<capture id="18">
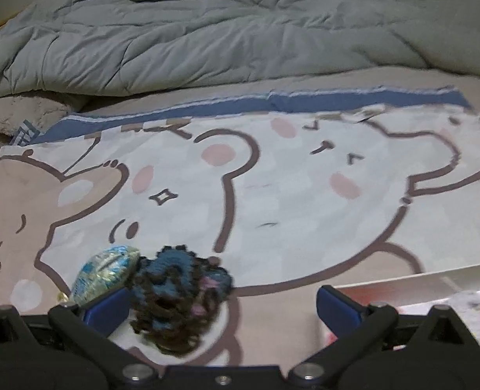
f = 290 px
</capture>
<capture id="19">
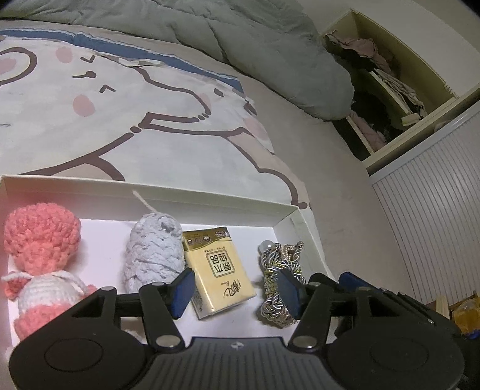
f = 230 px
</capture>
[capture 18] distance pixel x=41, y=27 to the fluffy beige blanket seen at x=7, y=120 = 24.7 cm
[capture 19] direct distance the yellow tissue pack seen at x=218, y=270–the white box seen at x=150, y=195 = 8.5 cm
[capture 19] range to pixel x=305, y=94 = 81.1 cm
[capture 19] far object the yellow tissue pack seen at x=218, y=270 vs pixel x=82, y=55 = Pixel x=82, y=55
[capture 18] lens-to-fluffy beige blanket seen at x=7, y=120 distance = 50.1 cm
